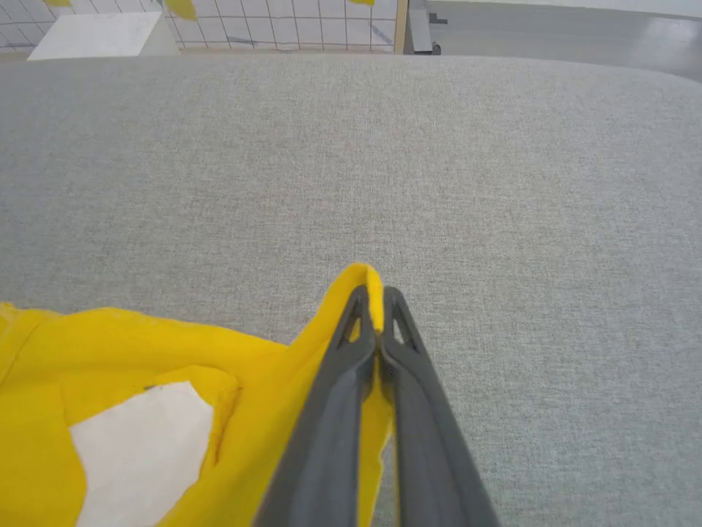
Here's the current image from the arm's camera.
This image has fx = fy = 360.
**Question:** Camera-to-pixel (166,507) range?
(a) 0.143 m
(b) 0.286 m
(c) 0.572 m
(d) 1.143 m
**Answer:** a

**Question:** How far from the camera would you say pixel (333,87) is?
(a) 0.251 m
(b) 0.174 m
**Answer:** a

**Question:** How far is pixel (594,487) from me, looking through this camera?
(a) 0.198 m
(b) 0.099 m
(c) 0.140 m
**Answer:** c

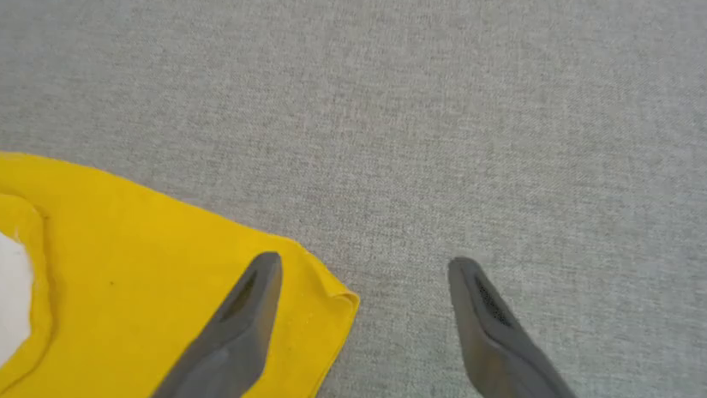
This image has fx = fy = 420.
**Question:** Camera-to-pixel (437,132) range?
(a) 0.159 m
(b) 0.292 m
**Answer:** a

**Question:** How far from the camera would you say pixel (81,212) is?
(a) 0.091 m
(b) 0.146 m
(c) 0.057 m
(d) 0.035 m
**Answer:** b

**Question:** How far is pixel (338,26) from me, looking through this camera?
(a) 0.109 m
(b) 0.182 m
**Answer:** b

